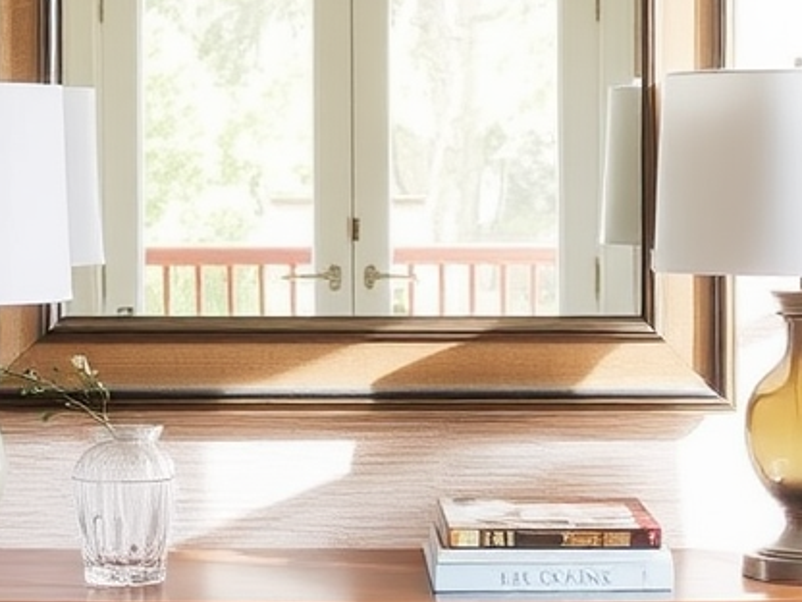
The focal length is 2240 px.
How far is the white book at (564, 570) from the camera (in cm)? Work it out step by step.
Edge pixels: (428, 570), (674, 577)
True span: about 30.2 cm
Span in the image = sqrt((674 - 428)^2 + (577 - 570)^2) = 246 px
Depth = focal length * true span / span in the image = 2240 * 30.2 / 246 = 275.0 cm
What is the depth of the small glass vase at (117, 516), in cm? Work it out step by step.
Edge pixels: (125, 425), (125, 587)
True span: about 20.4 cm
Span in the image = 587 - 425 = 162 px
Depth = focal length * true span / span in the image = 2240 * 20.4 / 162 = 282.1 cm
